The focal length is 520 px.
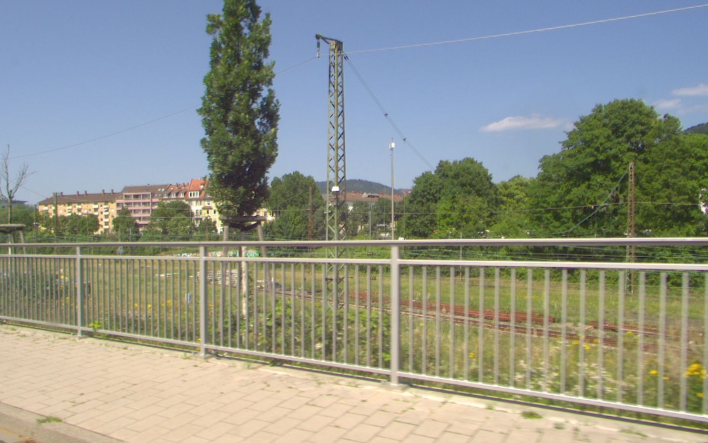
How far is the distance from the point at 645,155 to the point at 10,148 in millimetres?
81437

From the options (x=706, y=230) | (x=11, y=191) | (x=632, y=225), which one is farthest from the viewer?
(x=632, y=225)

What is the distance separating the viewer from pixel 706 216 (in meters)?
69.1

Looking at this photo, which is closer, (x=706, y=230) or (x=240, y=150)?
(x=240, y=150)

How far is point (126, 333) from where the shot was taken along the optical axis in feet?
22.6

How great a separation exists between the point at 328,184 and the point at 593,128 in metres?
66.6

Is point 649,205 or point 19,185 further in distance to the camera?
point 649,205

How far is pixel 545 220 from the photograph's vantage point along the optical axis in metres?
79.1

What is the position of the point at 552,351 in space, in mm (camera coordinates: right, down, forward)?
(13503, 8572, 36335)

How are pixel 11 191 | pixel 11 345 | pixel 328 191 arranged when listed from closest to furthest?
1. pixel 11 345
2. pixel 11 191
3. pixel 328 191

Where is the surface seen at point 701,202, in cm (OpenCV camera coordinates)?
(4498, -229, 7132)

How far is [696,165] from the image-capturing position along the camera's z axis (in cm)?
7012

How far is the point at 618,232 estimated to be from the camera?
7829 centimetres

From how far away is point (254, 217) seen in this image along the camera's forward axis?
25.8 feet

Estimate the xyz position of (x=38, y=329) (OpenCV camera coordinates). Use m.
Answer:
(-4.97, 1.62, 7.68)

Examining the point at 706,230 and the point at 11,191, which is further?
the point at 706,230

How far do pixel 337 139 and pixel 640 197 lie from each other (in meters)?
64.8

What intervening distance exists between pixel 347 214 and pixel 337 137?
3185 millimetres

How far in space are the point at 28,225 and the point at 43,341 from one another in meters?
5.93

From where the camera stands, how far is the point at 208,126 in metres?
7.83

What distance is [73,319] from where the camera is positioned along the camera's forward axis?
7624 millimetres

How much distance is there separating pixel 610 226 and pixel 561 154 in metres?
12.2

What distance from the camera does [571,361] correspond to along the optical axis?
32.7 m
